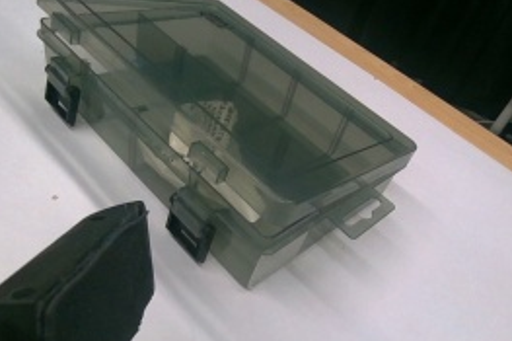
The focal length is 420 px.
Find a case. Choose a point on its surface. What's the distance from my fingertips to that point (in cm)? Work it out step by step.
Where the fingertips would meet: pixel (334, 215), depth ~ 11.2 cm
Case: pixel (275, 115), depth ~ 31.9 cm
Ahead = object depth - fingertip depth = 31.9 - 11.2 = 20.7 cm
Right of the fingertips ~ -2.8 cm
Down from the fingertips ~ -6.3 cm
Total distance = sqrt(ahead**2 + right**2 + down**2) = sqrt(20.7**2 + (-2.8)**2 + (-6.3)**2) = 21.8 cm
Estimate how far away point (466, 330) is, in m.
0.229
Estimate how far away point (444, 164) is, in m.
0.349
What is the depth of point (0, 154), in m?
0.216
